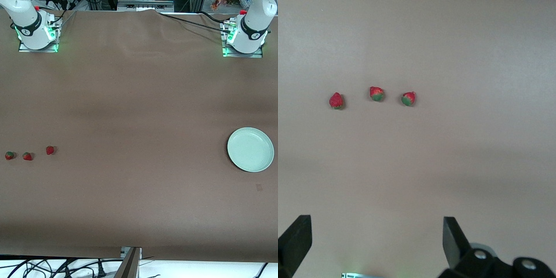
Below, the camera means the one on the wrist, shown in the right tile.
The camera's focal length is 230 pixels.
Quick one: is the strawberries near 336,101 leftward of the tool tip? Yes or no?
Yes
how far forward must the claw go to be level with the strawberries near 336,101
Looks like 14.9in.
